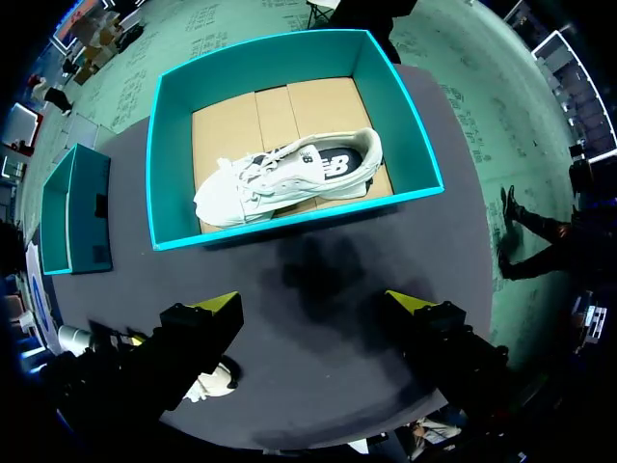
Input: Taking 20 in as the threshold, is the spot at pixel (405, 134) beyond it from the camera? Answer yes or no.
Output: No
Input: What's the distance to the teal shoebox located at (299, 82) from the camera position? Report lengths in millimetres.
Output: About 349 mm.
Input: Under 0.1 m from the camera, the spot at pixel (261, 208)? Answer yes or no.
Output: No
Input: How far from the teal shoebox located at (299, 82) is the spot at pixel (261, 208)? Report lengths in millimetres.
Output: Straight line: 285 mm.
